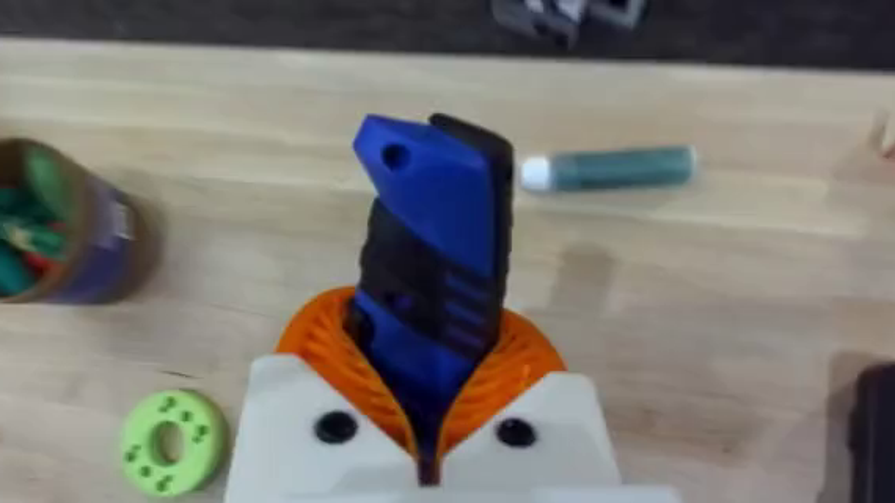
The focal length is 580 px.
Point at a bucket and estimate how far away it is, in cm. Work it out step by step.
Location: (96, 275)
Endpoints: (43, 143), (43, 301)
Size in the image = 301 - 143 = 158 px
Actual size ~ 12.6 cm
Distance = focal length * actual size / size in the image = 580 * 12.6 / 158 = 46.3 cm
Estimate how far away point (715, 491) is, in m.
0.44
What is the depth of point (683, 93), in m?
0.49
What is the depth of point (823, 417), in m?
0.43
